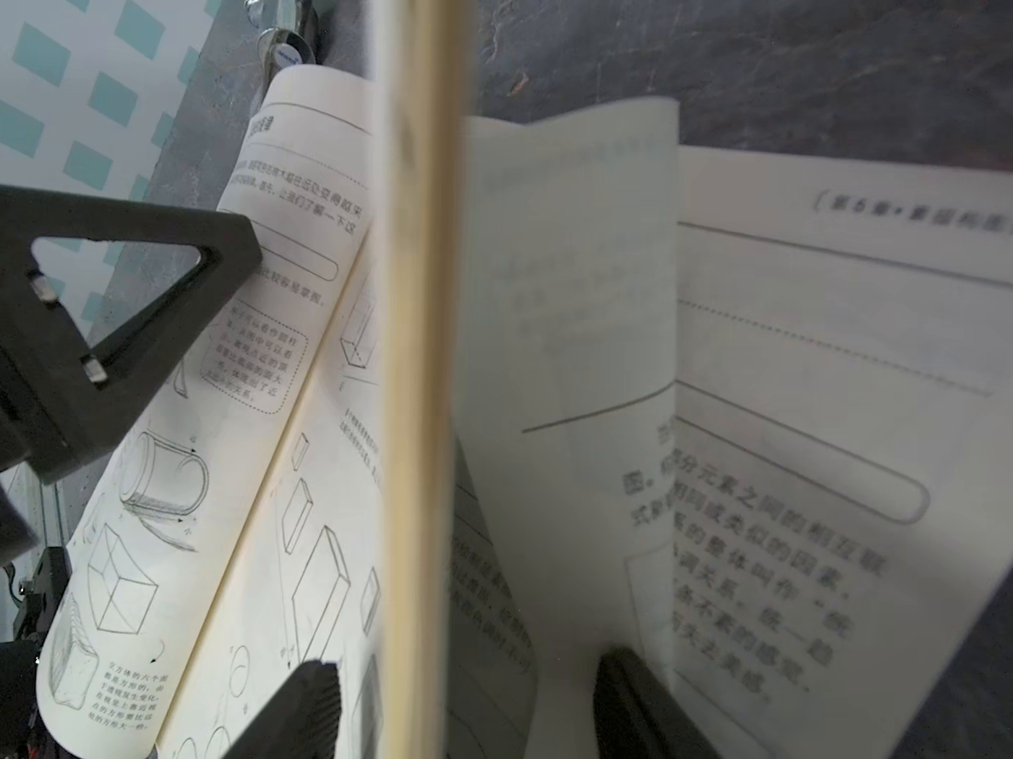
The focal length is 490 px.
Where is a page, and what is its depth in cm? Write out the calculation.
Location: (162, 522)
Endpoints: (67, 749), (347, 75)
Span in the image = sqrt((347 - 67)**2 + (749 - 75)**2) = 730 px
Real span ~ 27.4 cm
Depth = focal length * real span / span in the image = 490 * 27.4 / 730 = 18.4 cm
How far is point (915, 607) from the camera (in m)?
0.08
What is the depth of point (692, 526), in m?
0.10
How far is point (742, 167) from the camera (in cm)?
11.4
